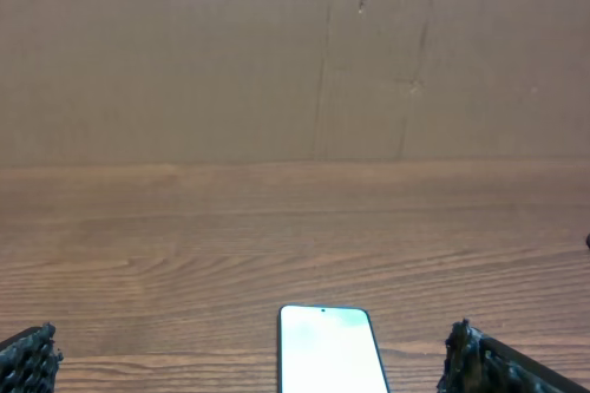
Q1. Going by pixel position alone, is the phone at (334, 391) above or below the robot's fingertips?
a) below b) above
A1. a) below

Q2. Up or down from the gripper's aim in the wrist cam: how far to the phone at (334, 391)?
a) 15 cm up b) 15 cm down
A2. b) 15 cm down

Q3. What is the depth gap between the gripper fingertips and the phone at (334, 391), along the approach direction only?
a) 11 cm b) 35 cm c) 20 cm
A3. a) 11 cm

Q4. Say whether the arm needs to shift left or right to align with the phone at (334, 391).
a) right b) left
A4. a) right

